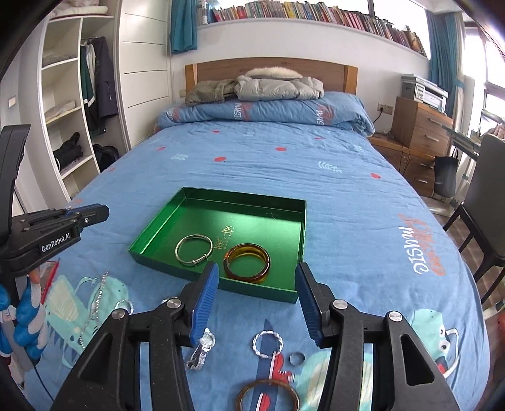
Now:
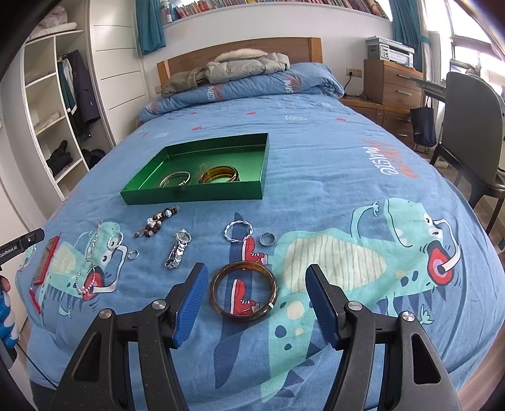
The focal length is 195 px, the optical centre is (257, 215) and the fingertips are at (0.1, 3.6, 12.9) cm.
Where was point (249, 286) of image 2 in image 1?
[274, 401]
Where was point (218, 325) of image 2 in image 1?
out of view
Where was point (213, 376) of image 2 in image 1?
out of view
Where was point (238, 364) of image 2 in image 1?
out of view
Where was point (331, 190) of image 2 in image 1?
[365, 296]
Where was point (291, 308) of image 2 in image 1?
out of view
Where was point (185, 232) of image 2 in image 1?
[208, 333]
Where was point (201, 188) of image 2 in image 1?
[228, 283]
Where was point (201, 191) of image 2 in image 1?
[228, 284]
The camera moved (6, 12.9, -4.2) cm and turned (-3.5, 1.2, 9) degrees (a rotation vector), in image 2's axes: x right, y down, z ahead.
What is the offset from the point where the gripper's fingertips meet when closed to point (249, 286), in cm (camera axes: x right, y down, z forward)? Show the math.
Match in image 1: (274, 401)
Lens distortion: too large to triangulate
Estimated depth ≈ 20.9 cm
Right of the camera ≈ -0.8 cm
Down from the camera ≈ 8.0 cm
Offset = (right, down, depth) - fingertips = (-0.8, 8.0, 20.9) - (0.1, 3.6, 12.9) = (-0.9, 4.4, 8.0) cm
Would the fingertips close on that exact spot? no
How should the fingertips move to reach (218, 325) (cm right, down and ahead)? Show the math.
Match in image 1: out of view, so can't triangulate
Estimated depth ≈ 18.0 cm
Right of the camera ≈ -4.1 cm
Down from the camera ≈ 11.6 cm
Offset = (right, down, depth) - fingertips = (-4.1, 11.6, 18.0) - (0.1, 3.6, 12.9) = (-4.2, 8.0, 5.1) cm
Would the fingertips close on that exact spot? no
